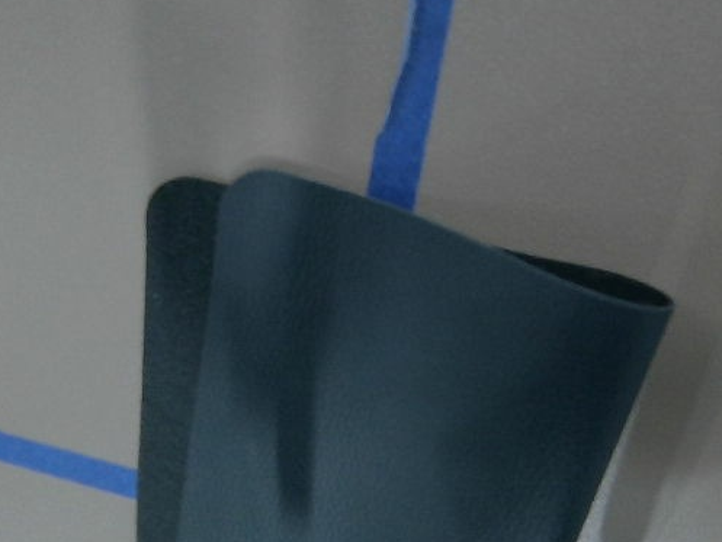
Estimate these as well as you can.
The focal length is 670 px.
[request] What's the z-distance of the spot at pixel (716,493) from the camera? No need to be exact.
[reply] 0.14 metres
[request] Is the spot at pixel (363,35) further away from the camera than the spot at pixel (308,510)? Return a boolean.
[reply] false
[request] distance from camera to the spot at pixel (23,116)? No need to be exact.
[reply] 0.15 metres
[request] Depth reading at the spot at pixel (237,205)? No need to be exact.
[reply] 0.14 metres
